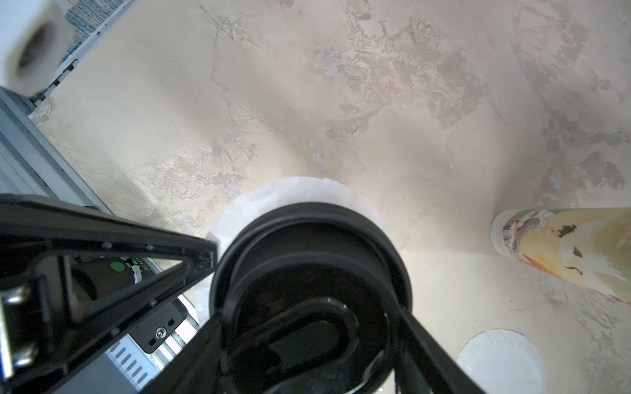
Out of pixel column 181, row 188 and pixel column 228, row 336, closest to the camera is pixel column 228, row 336.
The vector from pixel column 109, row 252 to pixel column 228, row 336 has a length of 57 mm.
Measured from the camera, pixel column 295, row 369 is 90 mm away.
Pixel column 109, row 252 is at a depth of 88 mm.
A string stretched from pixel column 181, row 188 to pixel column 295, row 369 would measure 294 mm.
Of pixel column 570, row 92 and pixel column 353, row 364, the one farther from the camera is pixel column 570, row 92.
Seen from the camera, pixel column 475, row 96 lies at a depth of 307 mm.
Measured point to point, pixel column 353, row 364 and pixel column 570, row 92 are 446 mm apart.
